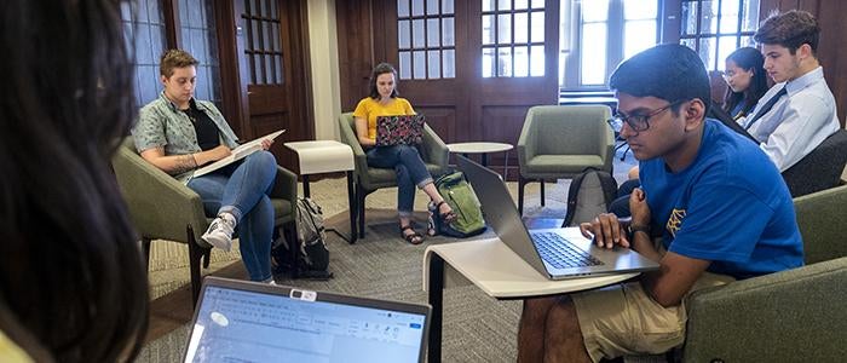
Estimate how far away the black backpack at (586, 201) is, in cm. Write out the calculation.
Edge pixels: (589, 167), (589, 221)
Real size ≈ 25.6 cm
Size in the image = 221 − 167 = 54 px
Focal length ≈ 610 px
Distance = focal length × real size / size in the image = 610 × 25.6 / 54 = 289.2 cm
